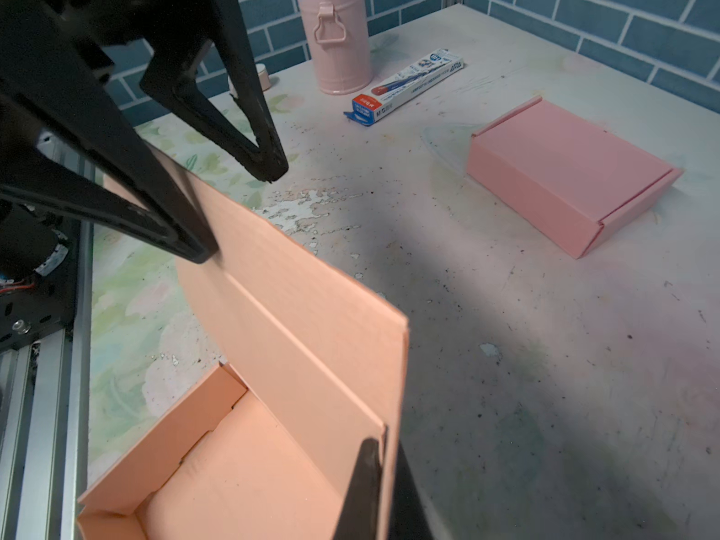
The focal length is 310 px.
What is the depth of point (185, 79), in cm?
15.2
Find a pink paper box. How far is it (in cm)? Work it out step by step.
Location: (575, 179)
Edge pixels: (525, 218), (599, 127)
Apparent size = √((599 - 525)² + (218 - 127)²) = 117 px
Real size ≈ 11.2 cm
Distance = focal length × real size / apparent size = 310 × 11.2 / 117 = 29.7 cm
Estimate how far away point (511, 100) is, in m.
0.426
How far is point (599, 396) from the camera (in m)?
0.219
